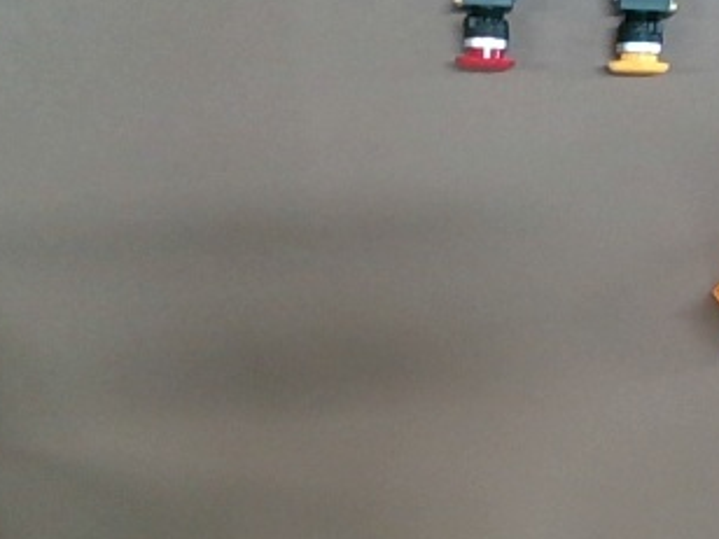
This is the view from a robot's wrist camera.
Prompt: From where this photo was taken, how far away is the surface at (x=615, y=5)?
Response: 22.3 inches.

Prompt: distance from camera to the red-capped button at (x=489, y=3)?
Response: 21.8 inches.

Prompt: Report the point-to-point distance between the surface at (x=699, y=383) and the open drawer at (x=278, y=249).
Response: I can't find the open drawer in this picture.

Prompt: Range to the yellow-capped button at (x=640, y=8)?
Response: 21.4 inches.

